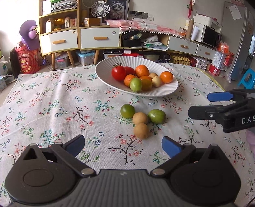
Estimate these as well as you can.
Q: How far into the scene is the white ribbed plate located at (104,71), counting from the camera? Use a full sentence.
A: The white ribbed plate located at (104,71) sits 29.3 centimetres from the camera.
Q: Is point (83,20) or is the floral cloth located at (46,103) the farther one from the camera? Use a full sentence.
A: Of the pair point (83,20) and the floral cloth located at (46,103), the one farther out is point (83,20).
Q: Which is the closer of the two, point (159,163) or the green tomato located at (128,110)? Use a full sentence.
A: Of the green tomato located at (128,110) and point (159,163), the one nearer the lens is point (159,163).
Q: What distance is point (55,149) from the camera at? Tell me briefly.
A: Point (55,149) is at a depth of 7.5 centimetres.
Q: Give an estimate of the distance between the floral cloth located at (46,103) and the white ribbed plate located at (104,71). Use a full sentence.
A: Measured point to point, the floral cloth located at (46,103) and the white ribbed plate located at (104,71) are 16.3 centimetres apart.
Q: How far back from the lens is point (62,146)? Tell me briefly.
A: The depth of point (62,146) is 8.8 centimetres.
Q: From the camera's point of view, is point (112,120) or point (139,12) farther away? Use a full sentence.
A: Given point (139,12) and point (112,120), the farther one from the lens is point (139,12).
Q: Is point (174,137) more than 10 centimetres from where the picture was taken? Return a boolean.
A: True
